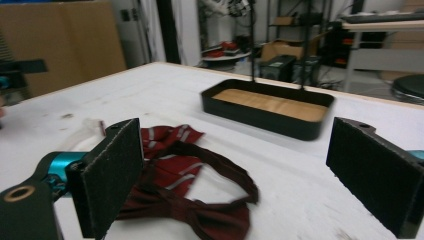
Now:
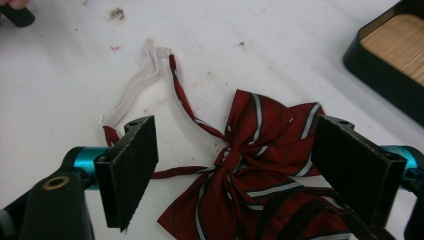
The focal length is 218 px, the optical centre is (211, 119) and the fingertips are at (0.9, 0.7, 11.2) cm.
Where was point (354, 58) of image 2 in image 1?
[206, 105]
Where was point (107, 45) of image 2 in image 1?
[57, 129]
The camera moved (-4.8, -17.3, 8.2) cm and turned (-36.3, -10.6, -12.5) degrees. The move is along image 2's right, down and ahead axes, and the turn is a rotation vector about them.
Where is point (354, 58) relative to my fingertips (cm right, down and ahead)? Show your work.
In image 1: (206, 105)
Lens distortion: small
With the camera's turn undone = (206, 105) rotated by (36.3, 10.6, 12.5) degrees = (276, -60)
Shift in y = -60 - 58 = -118 px
Pixels from centre = -60 - 119 = -179 px
Depth = (focal length * move down - pixels from centre * move ahead) / shift = (218 * (-17.3) - (-179) * 8.2) / (-118) = (-3771.4 - (-1467.8)) / (-118) = -2303.6 / (-118) = 19.5 cm
Right of the camera = (x - centre x) * depth / focal length = (354 - 211) * 19.5 / 218 = 12.8 cm
Down from the camera = (y - centre y) * depth / focal length = (58 - 119) * 19.5 / 218 = -5.5 cm
From the fingertips = (right, down, depth) - fingertips = (12.8, -5.5, 19.5) - (0.9, 0.7, 11.2) = (11.9, -6.2, 8.3) cm
Between the fingers? no
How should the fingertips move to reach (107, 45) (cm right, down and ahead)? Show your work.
In image 1: (57, 129)
Lens distortion: small
With the camera's turn undone = (57, 129) rotated by (36.3, 10.6, 12.5) degrees = (101, -55)
Shift in y = -55 - 45 = -100 px
Pixels from centre = -55 - 119 = -174 px
Depth = (focal length * move down - pixels from centre * move ahead) / shift = (218 * (-17.3) - (-174) * 8.2) / (-100) = (-3771.4 - (-1426.8)) / (-100) = -2344.6 / (-100) = 23.4 cm
Right of the camera = (x - centre x) * depth / focal length = (107 - 211) * 23.4 / 218 = -11.2 cm
Down from the camera = (y - centre y) * depth / focal length = (45 - 119) * 23.4 / 218 = -7.9 cm
From the fingertips = (right, down, depth) - fingertips = (-11.2, -7.9, 23.4) - (0.9, 0.7, 11.2) = (-12.1, -8.6, 12.2) cm
Between the fingers? no
